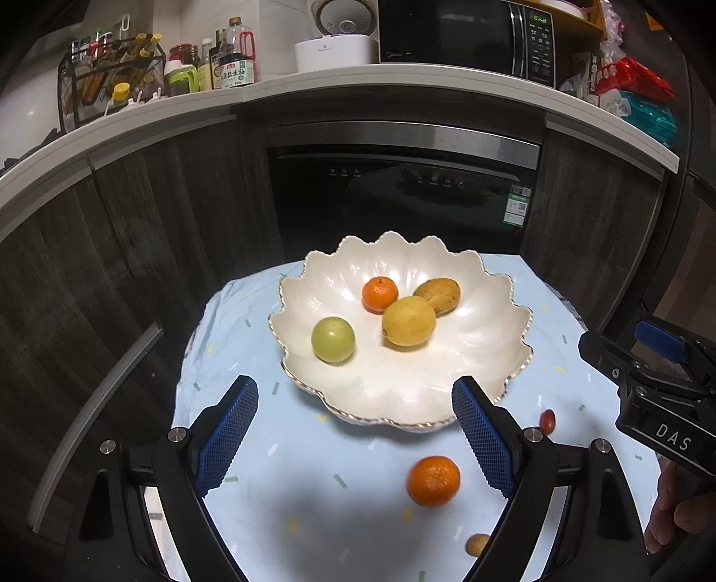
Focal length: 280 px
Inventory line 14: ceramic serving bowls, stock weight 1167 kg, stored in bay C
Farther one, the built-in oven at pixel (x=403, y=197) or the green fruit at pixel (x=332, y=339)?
the built-in oven
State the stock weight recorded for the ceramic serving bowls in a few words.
1167 kg
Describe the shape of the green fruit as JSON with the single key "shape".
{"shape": "round"}
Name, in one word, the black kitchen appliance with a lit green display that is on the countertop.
Microwave
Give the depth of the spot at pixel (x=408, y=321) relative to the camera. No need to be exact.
around 282 mm
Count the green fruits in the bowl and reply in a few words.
One green fruit
